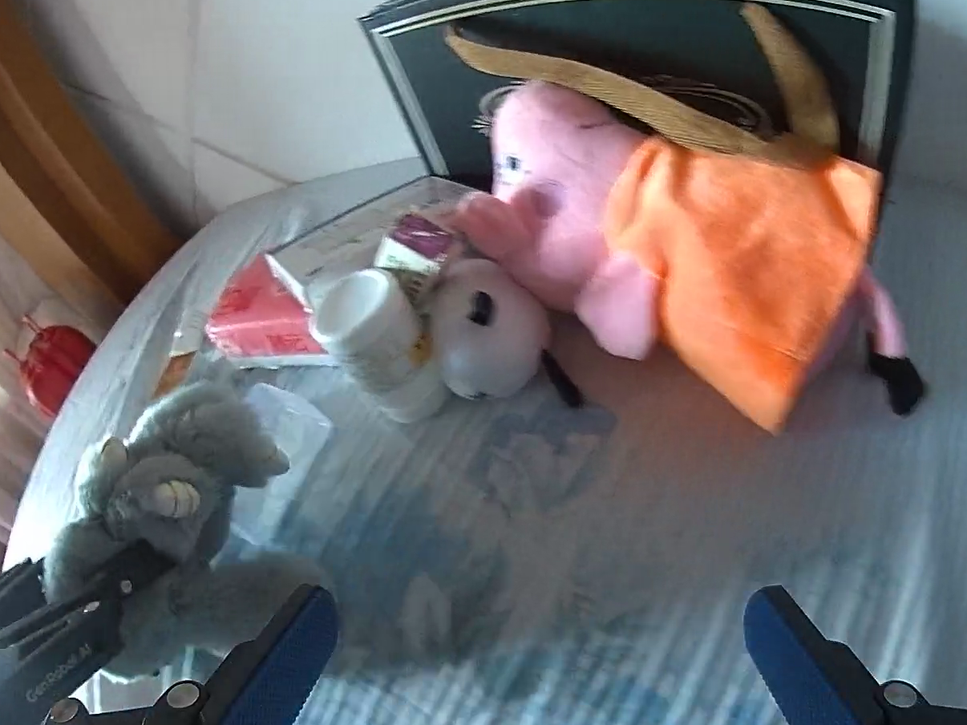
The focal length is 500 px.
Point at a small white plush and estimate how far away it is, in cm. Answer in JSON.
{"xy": [483, 330], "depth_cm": 21.7}
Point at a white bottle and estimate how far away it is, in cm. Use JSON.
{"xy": [383, 330], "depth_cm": 20.5}
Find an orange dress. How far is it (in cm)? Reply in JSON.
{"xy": [712, 258], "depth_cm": 15.6}
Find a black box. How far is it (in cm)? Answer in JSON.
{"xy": [632, 42], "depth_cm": 15.4}
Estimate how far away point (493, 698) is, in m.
0.196
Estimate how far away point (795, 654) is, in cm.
8.2
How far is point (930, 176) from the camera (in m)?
0.237
